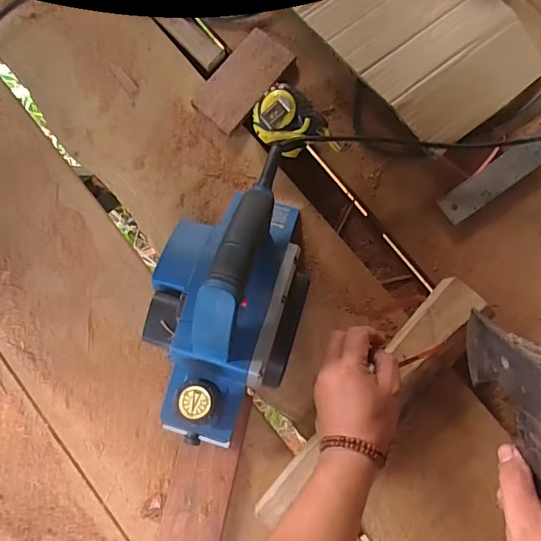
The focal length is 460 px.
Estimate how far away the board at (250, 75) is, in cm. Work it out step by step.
Opposite edges: (275, 40), (208, 118)
Physical span ≈ 12.8 cm
Apparent span = √((275 − 208)² + (118 − 40)²) = 103 px
Distance from the camera = focal length × physical span ÷ apparent span = 460 × 12.8 ÷ 103 = 57.2 cm
